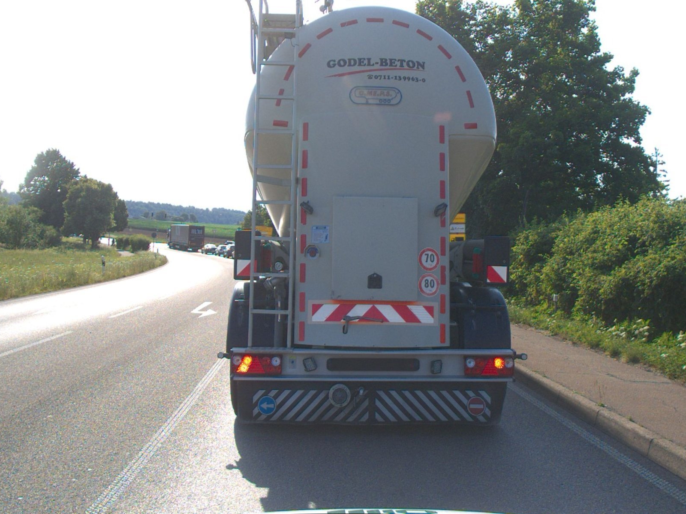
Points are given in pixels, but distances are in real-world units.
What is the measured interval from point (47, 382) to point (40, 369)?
0.82 m

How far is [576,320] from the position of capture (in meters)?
13.8

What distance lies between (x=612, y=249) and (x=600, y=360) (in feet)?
12.4

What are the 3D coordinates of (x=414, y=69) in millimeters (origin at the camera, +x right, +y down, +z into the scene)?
(637, -1601, 6186)

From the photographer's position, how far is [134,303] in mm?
19499

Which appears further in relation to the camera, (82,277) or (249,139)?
(82,277)

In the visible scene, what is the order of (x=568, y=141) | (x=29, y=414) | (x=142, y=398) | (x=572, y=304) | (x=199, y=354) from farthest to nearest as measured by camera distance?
(x=568, y=141), (x=572, y=304), (x=199, y=354), (x=142, y=398), (x=29, y=414)

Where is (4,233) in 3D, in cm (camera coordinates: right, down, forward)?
(-3322, -224, 6795)

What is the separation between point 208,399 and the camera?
23.6 ft

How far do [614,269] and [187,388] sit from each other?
8.65 m

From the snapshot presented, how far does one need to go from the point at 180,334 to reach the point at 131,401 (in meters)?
5.72

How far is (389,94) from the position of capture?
20.0ft

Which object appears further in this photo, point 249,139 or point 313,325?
point 249,139

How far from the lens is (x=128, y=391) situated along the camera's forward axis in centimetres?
757

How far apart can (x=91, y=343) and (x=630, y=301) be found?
9.00m

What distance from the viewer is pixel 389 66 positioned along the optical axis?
6171mm

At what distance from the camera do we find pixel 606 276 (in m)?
12.5

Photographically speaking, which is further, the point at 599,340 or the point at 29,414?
the point at 599,340

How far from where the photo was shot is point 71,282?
2688 centimetres

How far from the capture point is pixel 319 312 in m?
5.89

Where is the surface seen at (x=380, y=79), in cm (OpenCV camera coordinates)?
(33, -150, 612)

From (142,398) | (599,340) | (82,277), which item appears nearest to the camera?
(142,398)

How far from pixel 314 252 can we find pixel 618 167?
22.3 m
